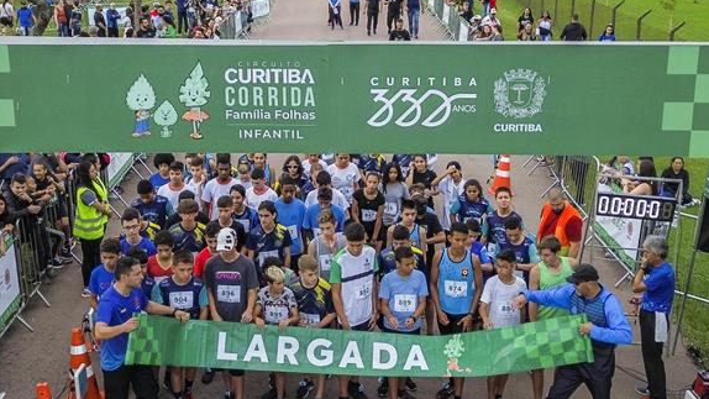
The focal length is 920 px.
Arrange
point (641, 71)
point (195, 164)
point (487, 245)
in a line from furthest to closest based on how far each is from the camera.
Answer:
point (195, 164) > point (487, 245) > point (641, 71)

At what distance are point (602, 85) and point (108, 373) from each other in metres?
4.73

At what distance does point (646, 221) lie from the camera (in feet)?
39.8

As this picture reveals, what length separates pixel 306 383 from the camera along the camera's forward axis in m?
9.37

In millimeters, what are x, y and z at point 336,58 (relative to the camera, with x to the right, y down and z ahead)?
(-133, -1034, 6785)

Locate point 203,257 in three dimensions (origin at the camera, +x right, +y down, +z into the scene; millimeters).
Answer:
(-1551, 595, 9356)

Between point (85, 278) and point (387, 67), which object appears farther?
point (85, 278)

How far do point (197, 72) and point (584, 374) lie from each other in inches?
168

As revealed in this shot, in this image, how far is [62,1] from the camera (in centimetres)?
3094

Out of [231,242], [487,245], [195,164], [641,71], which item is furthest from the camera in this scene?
[195,164]

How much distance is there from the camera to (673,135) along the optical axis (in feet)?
22.3

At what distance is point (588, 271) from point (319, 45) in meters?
3.11

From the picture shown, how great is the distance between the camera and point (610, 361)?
8128mm

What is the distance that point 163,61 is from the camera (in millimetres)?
6754

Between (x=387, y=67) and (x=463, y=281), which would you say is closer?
(x=387, y=67)

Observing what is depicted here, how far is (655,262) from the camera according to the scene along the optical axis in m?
9.05

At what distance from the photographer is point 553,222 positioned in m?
10.7

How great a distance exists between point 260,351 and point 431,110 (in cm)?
302

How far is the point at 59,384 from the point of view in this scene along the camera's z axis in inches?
376

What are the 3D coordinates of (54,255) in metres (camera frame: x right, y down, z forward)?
(-4.25, 0.79, 12.87)

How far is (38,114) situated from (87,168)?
4.78 meters

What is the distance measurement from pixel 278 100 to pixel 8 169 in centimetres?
722

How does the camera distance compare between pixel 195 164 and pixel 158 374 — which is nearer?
pixel 158 374
